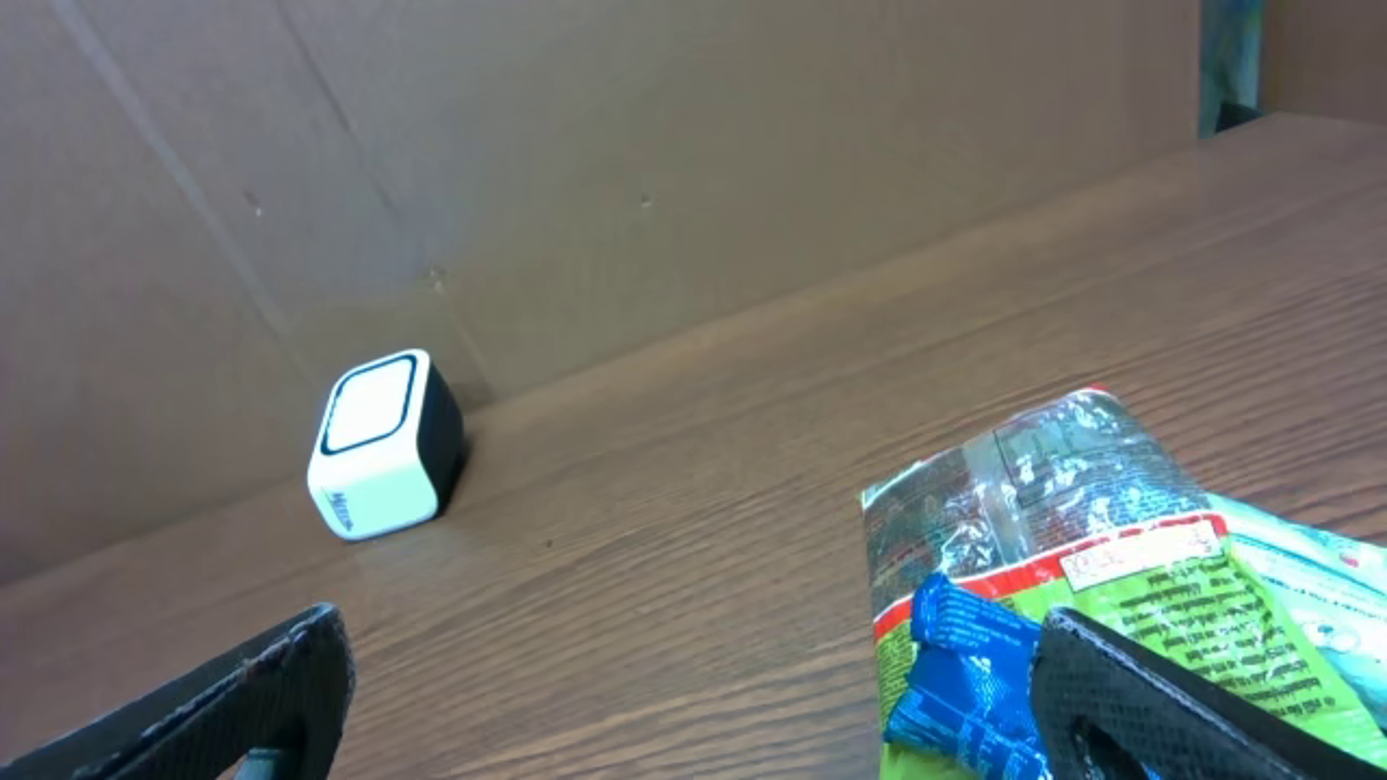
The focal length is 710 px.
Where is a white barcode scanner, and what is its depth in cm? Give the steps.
Position in the image: (393, 445)
Endpoints: (309, 470), (461, 419)
Size in pixels = sqrt((461 - 309)^2 + (470 - 419)^2) = 160 px
Real size: about 11.5 cm
Depth = focal length * real size / size in pixels = 710 * 11.5 / 160 = 51.0 cm
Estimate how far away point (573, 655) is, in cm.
34.7
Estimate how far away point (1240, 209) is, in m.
0.48
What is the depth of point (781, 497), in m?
0.39
